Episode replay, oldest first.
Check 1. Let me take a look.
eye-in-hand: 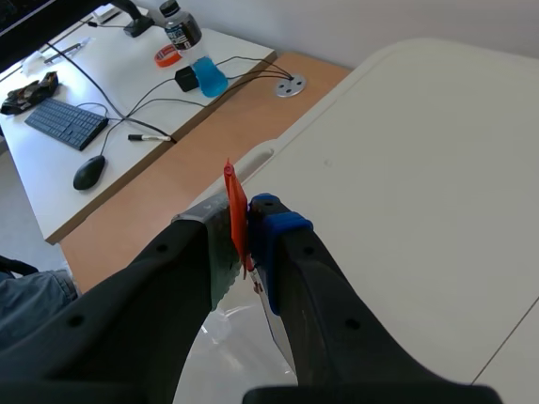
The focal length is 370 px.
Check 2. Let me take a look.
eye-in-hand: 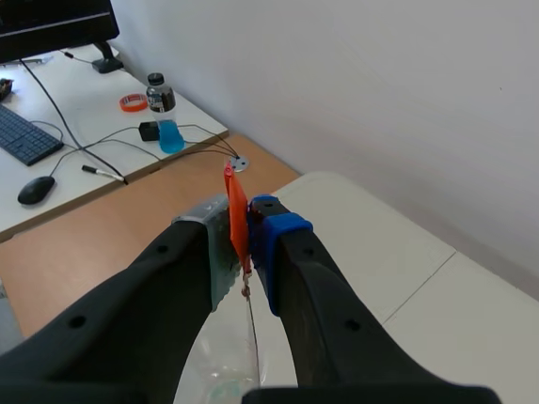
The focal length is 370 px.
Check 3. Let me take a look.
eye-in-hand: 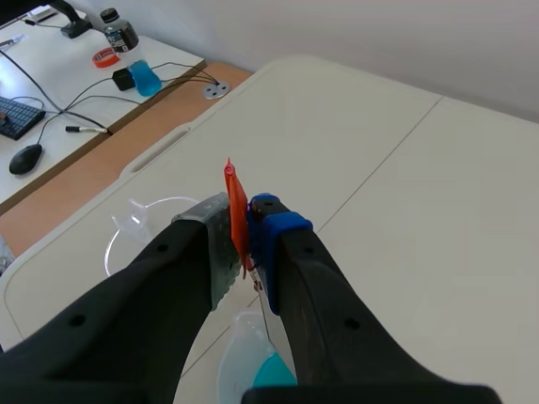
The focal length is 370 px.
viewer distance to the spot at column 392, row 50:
64 cm
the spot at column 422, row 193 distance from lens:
38 cm
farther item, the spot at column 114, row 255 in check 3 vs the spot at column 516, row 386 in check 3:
the spot at column 114, row 255 in check 3
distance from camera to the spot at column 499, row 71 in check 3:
53 cm
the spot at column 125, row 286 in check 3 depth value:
8 cm
